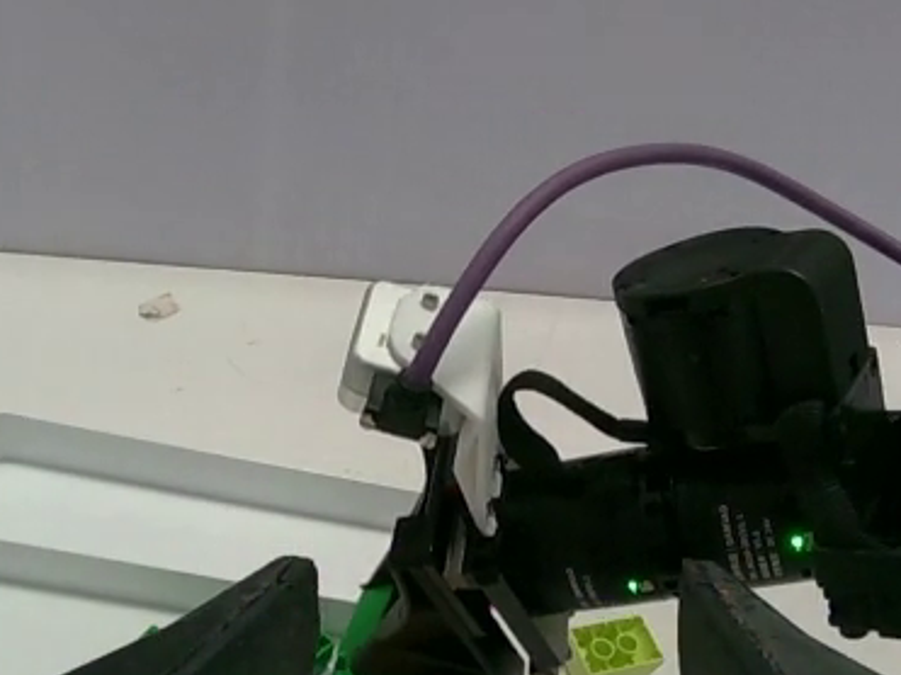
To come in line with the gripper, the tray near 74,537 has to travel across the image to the right.
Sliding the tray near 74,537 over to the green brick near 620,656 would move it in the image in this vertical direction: down.
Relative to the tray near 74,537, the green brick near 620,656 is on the right in the image.
